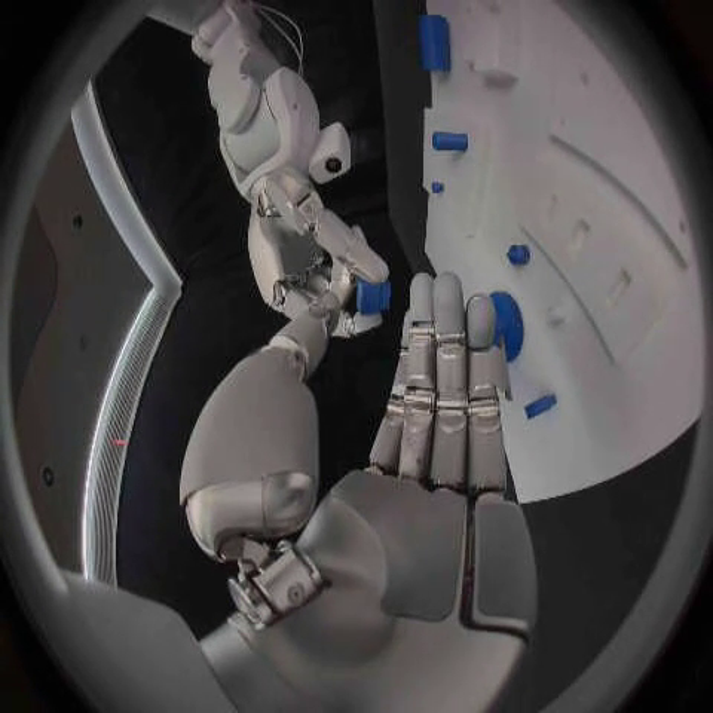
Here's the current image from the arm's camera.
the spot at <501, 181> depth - 12.7 centimeters.
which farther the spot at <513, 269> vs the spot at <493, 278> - The spot at <493, 278>.
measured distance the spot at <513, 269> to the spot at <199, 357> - 131.0 centimeters.
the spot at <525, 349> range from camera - 15.2 centimeters.
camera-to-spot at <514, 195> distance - 11.8 centimeters.
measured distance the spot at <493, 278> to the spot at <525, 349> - 7.0 centimeters.
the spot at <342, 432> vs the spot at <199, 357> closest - The spot at <342, 432>.
